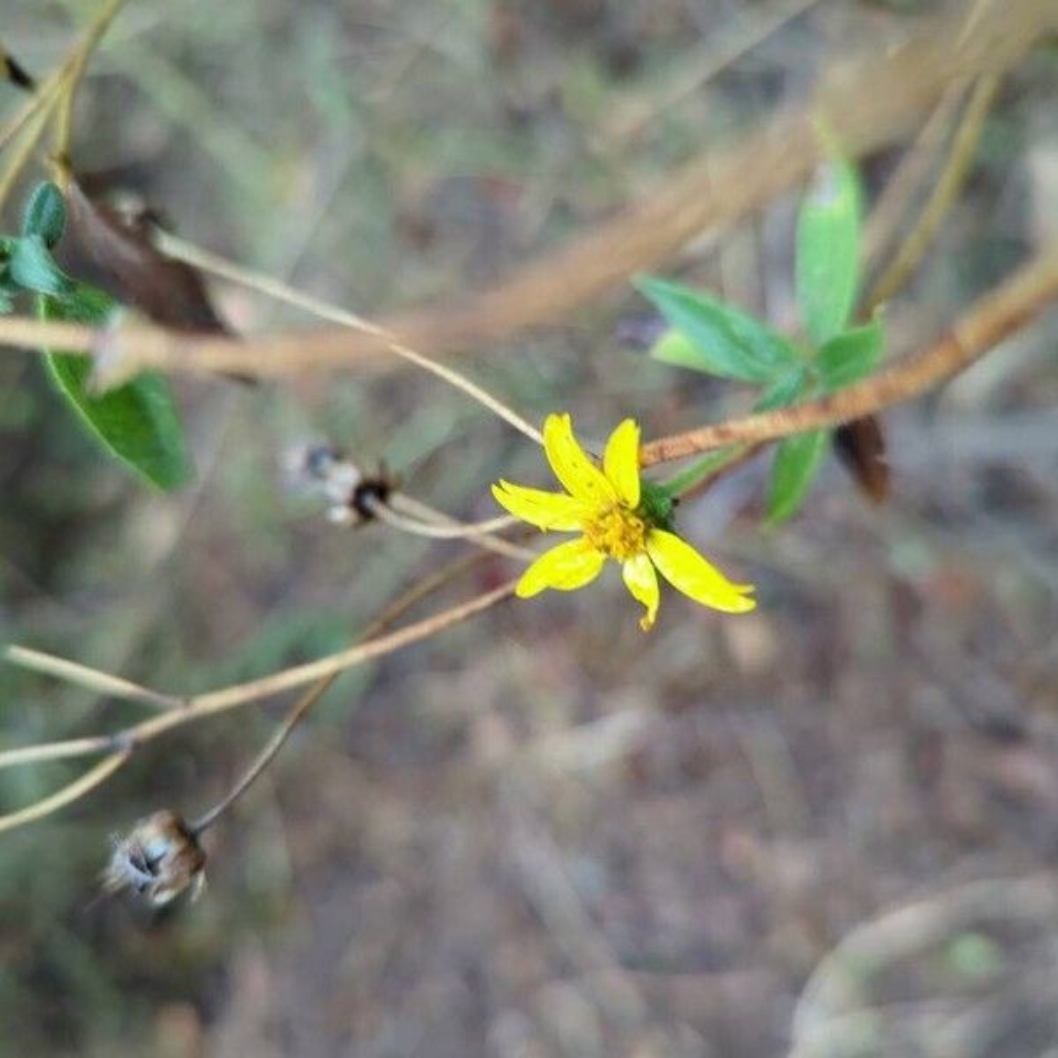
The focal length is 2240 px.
| viewer distance to the brown dried leaf at column 140, row 267 | 25 centimeters |
| the brown dried leaf at column 140, row 267–the green leaf pair at column 774, row 353 distance | 7 centimeters |
| distance camera to the yellow flower at column 612, row 528 | 22 centimeters |
| 3D dist the brown twig at column 323, row 688 to the green leaf at column 122, row 408 | 4 centimeters |
| depth reading for the green leaf pair at column 774, row 353 | 24 centimeters |
| range to the surface at column 154, row 411 | 25 centimeters |
| the surface at column 113, row 365 camera distance | 17 centimeters |
| the green leaf at column 122, row 408 z distance from camera | 24 centimeters |
